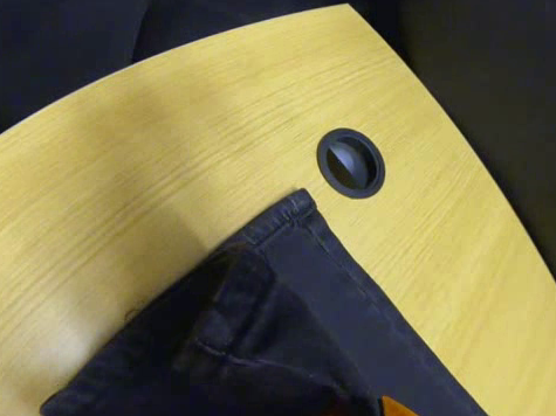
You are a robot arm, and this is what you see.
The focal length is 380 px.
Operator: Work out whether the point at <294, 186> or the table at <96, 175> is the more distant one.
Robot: point at <294, 186>
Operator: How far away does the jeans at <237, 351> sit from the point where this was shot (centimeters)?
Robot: 16.2
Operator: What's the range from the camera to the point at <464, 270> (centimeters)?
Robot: 26.4
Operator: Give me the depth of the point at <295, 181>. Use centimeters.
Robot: 22.4
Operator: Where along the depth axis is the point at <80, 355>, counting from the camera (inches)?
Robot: 5.7
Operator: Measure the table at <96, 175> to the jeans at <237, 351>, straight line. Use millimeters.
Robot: 120
